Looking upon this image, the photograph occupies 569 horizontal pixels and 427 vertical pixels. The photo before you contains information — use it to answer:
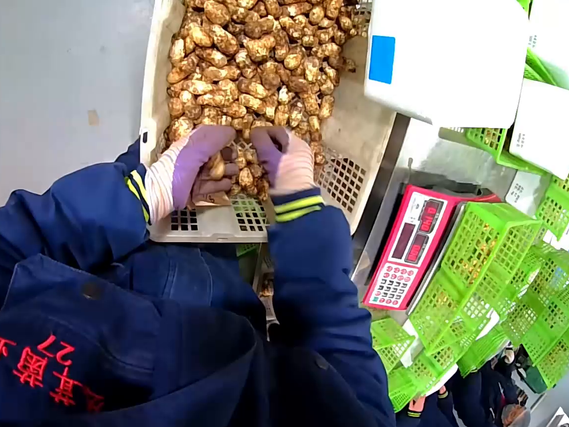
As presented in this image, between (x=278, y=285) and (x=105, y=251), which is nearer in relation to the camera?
(x=105, y=251)

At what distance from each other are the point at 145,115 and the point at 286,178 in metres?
0.195

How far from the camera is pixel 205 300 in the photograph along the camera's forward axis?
35.5cm

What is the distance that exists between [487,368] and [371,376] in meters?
1.715

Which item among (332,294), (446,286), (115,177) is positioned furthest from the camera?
(446,286)

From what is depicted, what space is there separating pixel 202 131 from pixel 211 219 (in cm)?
14.5

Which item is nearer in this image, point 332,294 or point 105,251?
point 105,251

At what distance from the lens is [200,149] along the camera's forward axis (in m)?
0.343

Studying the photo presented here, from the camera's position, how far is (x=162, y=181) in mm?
326

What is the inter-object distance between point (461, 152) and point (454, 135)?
0.191ft

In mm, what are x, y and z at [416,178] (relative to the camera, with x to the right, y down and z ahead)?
(268, -72, 575)

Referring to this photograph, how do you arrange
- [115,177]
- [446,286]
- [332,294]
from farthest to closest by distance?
1. [446,286]
2. [332,294]
3. [115,177]

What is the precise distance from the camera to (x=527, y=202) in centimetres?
66.0

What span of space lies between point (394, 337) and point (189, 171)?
0.690 m

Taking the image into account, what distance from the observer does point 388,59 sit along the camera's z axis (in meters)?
0.315

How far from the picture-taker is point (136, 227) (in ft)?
0.967

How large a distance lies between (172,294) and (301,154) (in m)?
0.245

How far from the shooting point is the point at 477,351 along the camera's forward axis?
4.208 feet

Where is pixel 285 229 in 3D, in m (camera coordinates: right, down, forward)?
(0.001, 0.021, 0.385)

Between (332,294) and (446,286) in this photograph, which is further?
(446,286)

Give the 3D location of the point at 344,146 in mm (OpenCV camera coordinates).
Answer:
(109, -123, 537)

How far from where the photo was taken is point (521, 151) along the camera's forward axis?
0.480 m

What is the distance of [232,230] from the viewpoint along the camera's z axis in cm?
45.6
